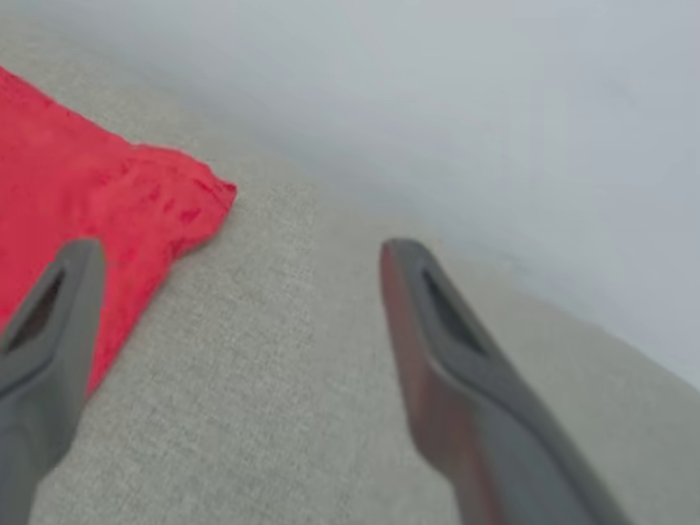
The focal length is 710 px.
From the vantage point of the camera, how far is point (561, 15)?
0.502 m

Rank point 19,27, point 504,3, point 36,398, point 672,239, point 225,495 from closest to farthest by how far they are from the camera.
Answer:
point 36,398, point 225,495, point 19,27, point 504,3, point 672,239

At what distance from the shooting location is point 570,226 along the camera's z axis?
61.7 cm

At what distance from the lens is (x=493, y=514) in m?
0.073

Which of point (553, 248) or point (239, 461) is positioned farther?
point (553, 248)

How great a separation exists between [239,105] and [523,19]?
10.01 inches

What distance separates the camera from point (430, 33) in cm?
53.5

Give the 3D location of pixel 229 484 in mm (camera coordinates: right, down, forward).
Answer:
(-51, 93, 295)

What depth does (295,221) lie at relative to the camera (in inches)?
16.22

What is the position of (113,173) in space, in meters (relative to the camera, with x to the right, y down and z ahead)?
(-0.130, -0.049, 0.368)

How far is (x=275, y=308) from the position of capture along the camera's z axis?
1.188 ft

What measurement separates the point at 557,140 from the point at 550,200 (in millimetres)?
57

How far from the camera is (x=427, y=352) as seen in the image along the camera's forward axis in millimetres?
87

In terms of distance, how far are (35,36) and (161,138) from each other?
120mm

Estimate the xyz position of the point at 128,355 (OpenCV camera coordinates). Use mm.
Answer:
(-100, 42, 307)

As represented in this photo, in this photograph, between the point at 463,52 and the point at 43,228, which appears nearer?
the point at 43,228

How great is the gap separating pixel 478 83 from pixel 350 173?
147 millimetres

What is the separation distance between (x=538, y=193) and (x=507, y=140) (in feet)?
0.183

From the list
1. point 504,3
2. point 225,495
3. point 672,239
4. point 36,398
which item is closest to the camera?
point 36,398

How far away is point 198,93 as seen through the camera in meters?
0.632

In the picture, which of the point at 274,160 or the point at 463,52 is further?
the point at 463,52

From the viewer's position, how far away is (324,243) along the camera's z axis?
41.0 cm

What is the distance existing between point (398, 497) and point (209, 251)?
0.152 m
